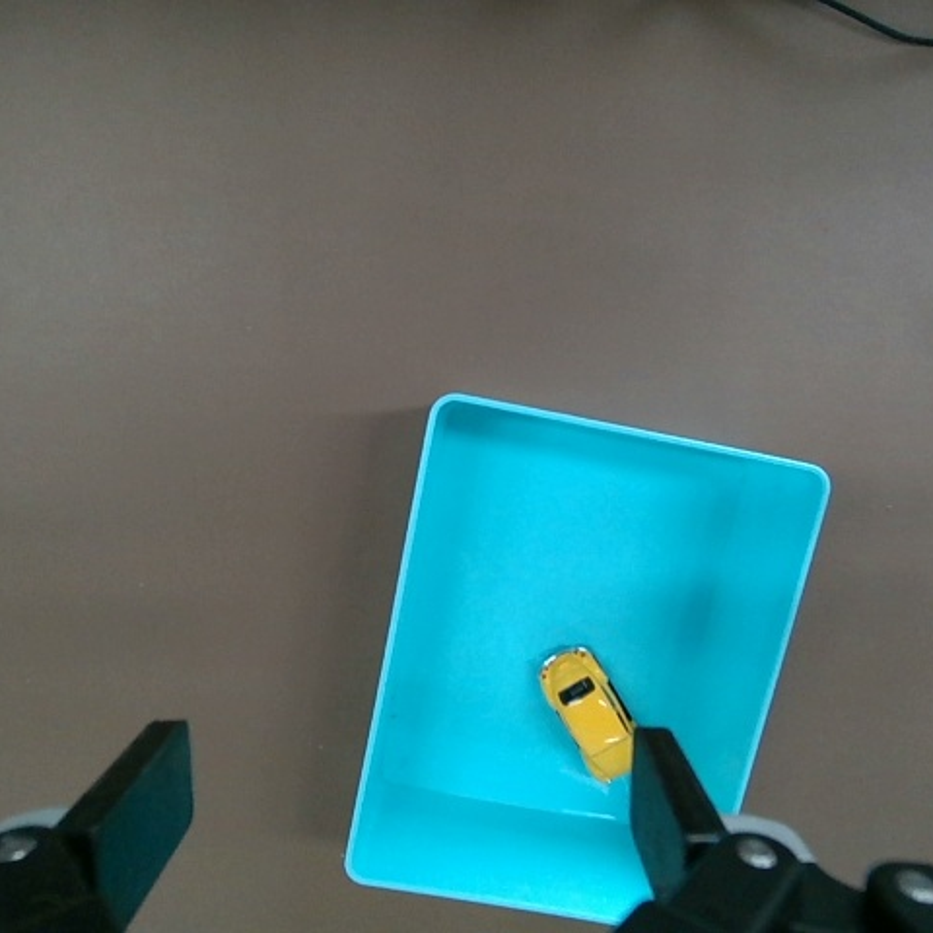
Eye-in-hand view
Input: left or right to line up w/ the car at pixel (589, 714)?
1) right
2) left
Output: 1
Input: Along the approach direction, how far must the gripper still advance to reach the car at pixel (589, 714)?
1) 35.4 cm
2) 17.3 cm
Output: 1
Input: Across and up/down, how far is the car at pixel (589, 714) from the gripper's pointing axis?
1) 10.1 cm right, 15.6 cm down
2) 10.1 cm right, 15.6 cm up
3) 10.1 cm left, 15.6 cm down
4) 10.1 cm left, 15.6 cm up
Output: 1
